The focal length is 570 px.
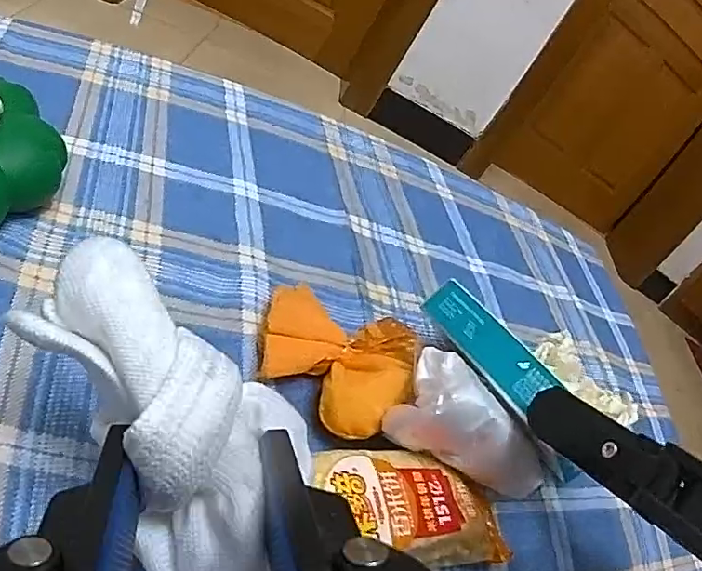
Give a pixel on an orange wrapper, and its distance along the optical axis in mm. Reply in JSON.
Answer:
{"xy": [333, 360], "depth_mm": 215}

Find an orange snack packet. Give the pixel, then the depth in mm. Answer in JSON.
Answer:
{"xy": [409, 504], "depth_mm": 180}

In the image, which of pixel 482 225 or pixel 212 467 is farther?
pixel 482 225

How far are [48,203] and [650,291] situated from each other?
249.8 cm

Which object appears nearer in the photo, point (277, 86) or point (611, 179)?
point (277, 86)

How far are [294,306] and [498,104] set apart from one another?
174.1cm

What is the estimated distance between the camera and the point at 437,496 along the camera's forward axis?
0.624 feet

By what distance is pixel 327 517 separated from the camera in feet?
0.301

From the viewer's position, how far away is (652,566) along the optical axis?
0.266 meters

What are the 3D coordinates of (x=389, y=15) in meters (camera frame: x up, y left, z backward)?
(0.843, -0.158, -1.672)

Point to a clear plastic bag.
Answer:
(464,426)

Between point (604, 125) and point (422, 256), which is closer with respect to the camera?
point (422, 256)

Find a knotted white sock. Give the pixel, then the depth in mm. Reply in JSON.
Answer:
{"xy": [119, 305], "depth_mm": 109}

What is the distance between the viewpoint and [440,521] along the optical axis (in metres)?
0.183

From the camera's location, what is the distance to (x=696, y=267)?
2136 mm

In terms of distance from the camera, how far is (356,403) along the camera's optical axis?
0.201 m

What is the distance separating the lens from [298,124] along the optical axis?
0.353 meters

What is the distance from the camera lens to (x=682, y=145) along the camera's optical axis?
6.774 feet

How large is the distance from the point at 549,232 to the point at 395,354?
290 mm

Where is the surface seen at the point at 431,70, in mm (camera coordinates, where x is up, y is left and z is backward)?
(667, -280, -1711)

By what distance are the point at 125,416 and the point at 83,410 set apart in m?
0.070
